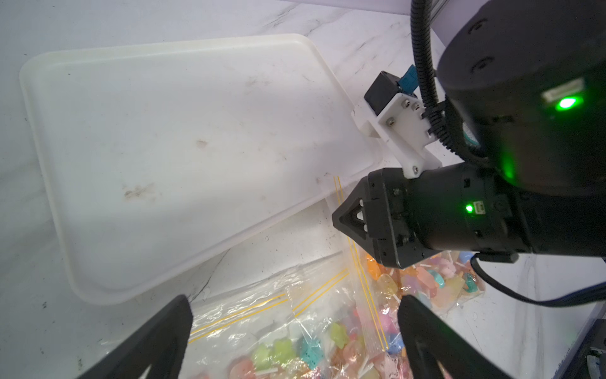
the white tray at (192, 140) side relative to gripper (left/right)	left
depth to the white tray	0.25 meters
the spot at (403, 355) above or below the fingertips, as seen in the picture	below
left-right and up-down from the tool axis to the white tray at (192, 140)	left: 0.13 meters, then up: 0.02 meters
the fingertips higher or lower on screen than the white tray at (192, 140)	lower
